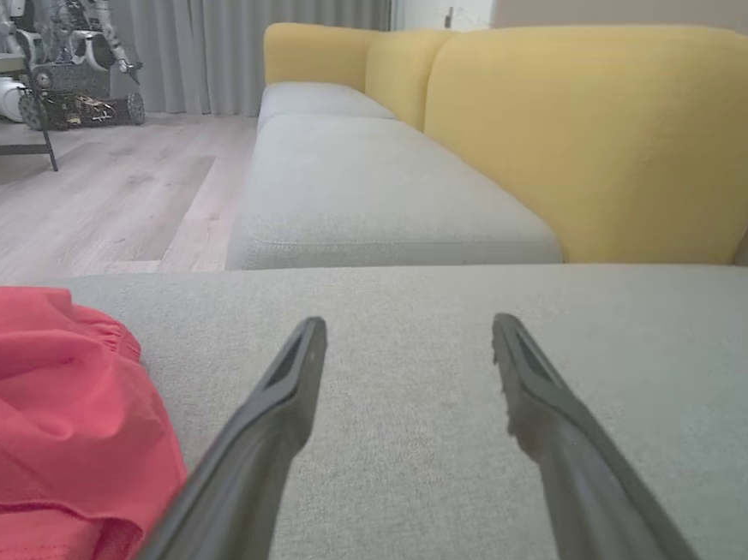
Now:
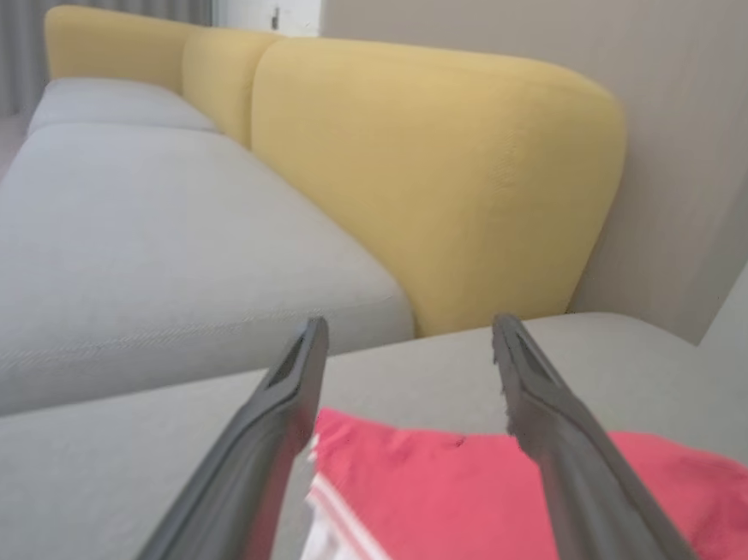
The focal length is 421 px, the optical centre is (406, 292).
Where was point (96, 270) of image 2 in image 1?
[333, 198]
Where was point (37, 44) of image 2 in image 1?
[254, 57]
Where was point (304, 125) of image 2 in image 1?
[475, 105]
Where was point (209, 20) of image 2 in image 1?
[387, 26]
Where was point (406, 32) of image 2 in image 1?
[575, 15]
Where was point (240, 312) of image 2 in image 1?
[427, 233]
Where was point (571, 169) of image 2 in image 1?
[732, 123]
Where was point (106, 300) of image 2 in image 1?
[342, 217]
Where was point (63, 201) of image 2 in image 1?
[303, 160]
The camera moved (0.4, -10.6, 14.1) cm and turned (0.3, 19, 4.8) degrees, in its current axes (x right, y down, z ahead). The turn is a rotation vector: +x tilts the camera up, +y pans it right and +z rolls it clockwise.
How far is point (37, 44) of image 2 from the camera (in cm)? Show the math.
In image 1: (254, 57)
Lens distortion: too large to triangulate
Depth by eye ≈ 246.7 cm
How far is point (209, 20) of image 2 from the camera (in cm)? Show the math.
In image 1: (387, 26)
Lens distortion: too large to triangulate
Depth by eye ≈ 290.8 cm
